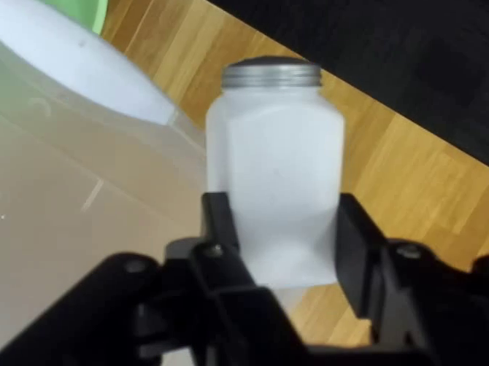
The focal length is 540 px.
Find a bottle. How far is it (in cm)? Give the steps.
Pixel: (274, 126)
Edge pixels: (207, 172), (341, 172)
Apparent size = 341 - 207 = 134 px
True size ≈ 4.0 cm
Distance from the camera = focal length · true size / apparent size = 540 · 4.0 / 134 = 16.1 cm
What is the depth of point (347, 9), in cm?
121.7
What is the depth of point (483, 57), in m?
1.28
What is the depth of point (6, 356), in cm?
9.2
